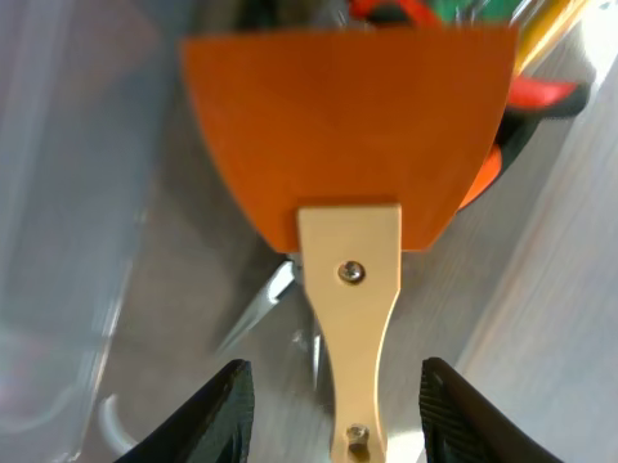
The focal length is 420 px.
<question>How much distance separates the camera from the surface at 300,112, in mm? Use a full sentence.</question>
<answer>The distance from the camera to the surface at 300,112 is 131 mm.</answer>
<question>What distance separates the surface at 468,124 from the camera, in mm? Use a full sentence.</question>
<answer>In camera coordinates, the surface at 468,124 has a depth of 123 mm.</answer>
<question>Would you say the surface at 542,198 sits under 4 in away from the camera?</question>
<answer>No</answer>
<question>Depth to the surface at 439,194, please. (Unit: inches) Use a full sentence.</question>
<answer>Measured from the camera, the surface at 439,194 is 5.2 in away.</answer>
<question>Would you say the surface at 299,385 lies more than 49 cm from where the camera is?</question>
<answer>No</answer>
